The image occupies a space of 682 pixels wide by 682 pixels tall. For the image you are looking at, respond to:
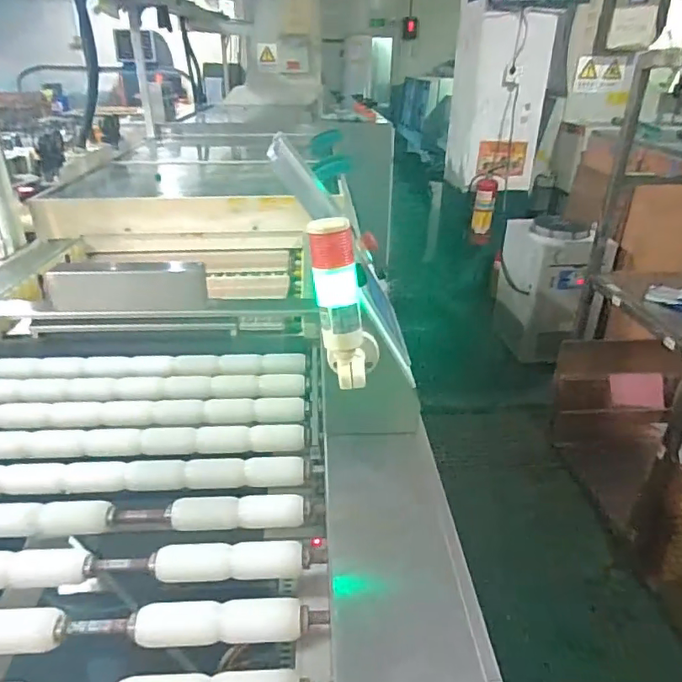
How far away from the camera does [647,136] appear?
7.625ft

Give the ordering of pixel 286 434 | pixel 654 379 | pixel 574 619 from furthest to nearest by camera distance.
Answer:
pixel 654 379 > pixel 574 619 > pixel 286 434

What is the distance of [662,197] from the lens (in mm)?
2136

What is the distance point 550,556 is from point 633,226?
1.446m

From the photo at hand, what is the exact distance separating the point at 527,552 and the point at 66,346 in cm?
175.3

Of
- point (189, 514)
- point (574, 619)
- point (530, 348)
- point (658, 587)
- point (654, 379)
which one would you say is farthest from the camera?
point (530, 348)

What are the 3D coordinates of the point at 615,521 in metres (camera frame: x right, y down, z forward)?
(0.916, 0.604, 1.758)

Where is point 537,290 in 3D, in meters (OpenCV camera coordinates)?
(0.921, -0.239, 2.465)

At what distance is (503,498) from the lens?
217.1 cm

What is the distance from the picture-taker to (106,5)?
230.9 cm

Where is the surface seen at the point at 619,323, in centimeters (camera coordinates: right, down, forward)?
(131.8, -8.2, 249.2)

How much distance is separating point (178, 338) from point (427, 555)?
711mm

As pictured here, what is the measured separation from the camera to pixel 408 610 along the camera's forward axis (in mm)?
542

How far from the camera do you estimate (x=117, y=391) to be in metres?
1.025

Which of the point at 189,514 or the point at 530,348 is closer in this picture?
the point at 189,514

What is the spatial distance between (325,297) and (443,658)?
387 millimetres

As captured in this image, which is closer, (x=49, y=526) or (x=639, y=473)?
(x=49, y=526)

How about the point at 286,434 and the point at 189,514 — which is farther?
the point at 286,434

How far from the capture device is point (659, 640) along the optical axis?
1465 millimetres

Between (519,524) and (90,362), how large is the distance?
1704mm

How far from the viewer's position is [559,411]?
2.009m

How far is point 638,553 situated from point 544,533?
1.279 ft

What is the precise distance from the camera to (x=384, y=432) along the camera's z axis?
80.0 centimetres
